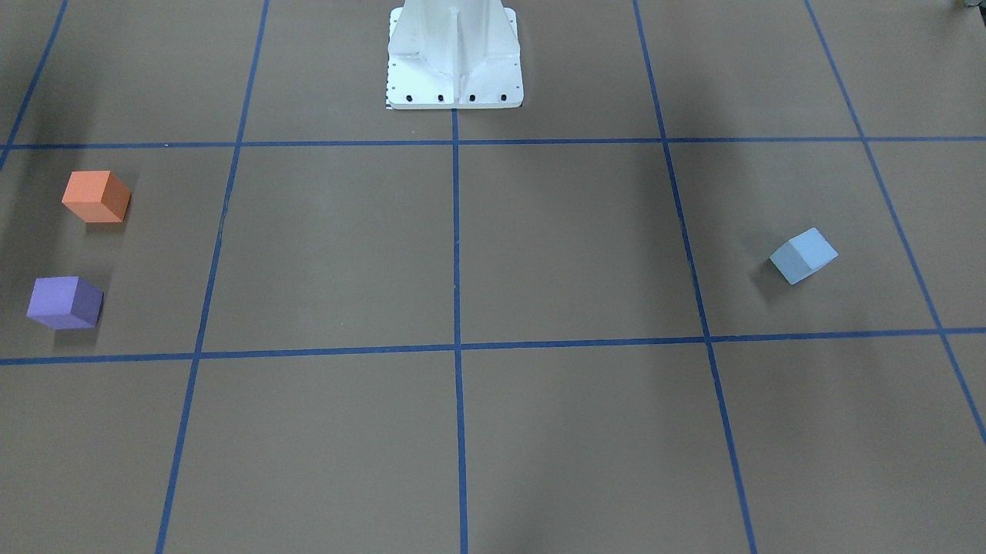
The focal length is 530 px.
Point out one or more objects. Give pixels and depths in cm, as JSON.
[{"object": "orange foam block", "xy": [95, 196], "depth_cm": 84.0}, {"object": "purple foam block", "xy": [62, 303], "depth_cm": 76.9}]
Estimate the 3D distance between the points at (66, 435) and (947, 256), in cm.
144.6
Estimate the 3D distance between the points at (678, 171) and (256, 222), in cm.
76.4
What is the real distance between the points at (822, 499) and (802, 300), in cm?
31.2
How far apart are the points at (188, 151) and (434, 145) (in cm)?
44.3
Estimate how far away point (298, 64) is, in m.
1.06
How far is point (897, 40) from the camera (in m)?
1.17
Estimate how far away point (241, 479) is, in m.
0.74
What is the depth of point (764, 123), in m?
1.06
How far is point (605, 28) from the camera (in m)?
1.14
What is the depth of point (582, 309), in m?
0.87
